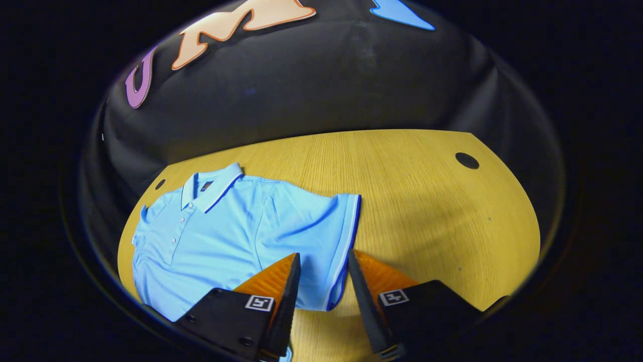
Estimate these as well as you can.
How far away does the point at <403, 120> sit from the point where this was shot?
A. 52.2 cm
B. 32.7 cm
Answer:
B.
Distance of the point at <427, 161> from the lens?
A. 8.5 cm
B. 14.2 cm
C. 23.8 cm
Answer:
C.
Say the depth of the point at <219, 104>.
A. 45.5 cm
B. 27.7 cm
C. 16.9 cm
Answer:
B.
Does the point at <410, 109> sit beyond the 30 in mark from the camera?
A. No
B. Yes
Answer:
A.
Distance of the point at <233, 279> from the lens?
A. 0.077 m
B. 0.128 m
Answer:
B.
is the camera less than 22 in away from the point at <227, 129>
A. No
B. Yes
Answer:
B.
